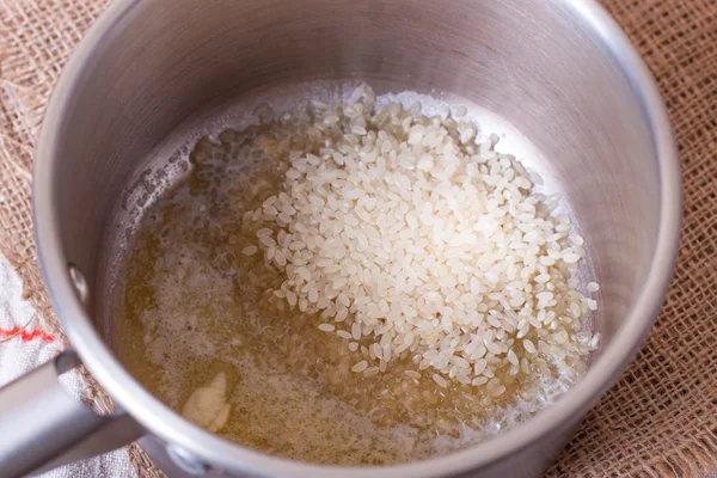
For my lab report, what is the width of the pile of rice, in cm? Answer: ~10.8 cm
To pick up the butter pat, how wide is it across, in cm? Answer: ~1.2 cm
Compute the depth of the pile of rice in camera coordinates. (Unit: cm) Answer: ~35.1 cm
